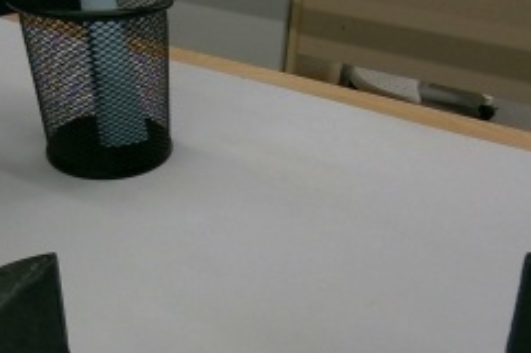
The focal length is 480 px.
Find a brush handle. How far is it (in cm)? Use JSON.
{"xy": [119, 86], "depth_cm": 26.7}
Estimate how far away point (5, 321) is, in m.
0.069
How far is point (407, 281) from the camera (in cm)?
23.8
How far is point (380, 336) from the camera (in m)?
0.209
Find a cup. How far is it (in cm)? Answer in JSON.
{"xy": [66, 86], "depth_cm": 26.1}
